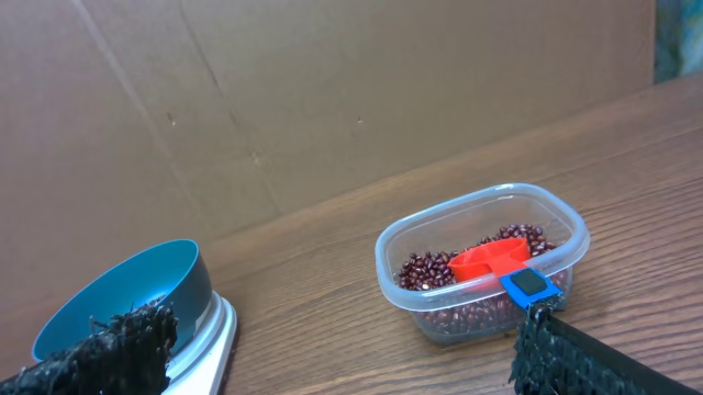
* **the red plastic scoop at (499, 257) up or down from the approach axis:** down
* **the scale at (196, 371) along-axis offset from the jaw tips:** 165 mm
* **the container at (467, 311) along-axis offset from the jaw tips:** 127 mm
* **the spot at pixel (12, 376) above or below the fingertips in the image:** below
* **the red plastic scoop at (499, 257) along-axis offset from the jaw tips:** 153 mm
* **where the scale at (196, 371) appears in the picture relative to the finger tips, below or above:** below
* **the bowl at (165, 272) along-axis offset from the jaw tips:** 288 mm
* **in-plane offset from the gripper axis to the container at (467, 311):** right by 85 mm; down by 110 mm
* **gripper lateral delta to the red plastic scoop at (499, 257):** right by 112 mm
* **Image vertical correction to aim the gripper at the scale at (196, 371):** down
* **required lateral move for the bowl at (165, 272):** left
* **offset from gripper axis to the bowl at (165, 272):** left by 230 mm; down by 199 mm
